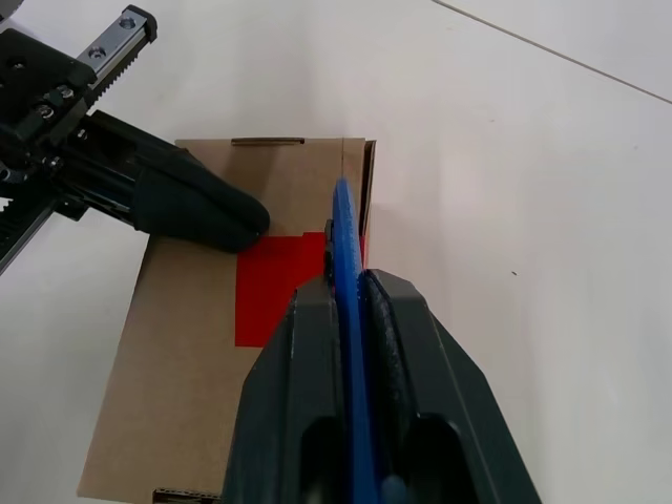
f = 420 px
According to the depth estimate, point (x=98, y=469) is 13.0 cm from the camera.
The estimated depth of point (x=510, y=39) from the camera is 28.1 cm.
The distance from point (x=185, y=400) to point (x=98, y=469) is 3.3 cm.
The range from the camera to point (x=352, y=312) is 8.1 cm.
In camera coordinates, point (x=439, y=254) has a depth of 22.2 cm.
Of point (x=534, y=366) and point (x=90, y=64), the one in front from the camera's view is point (x=90, y=64).
